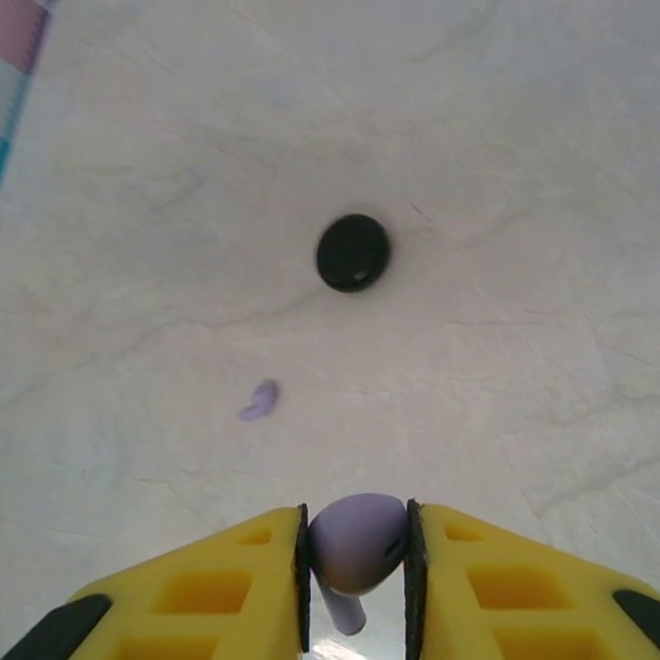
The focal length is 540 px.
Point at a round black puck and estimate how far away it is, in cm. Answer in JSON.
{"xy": [354, 244], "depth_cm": 32.7}
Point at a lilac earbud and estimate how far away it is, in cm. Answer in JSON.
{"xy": [358, 535], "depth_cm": 8.2}
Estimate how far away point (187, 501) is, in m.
0.38
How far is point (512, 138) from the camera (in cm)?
30.9
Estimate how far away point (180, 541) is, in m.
0.37
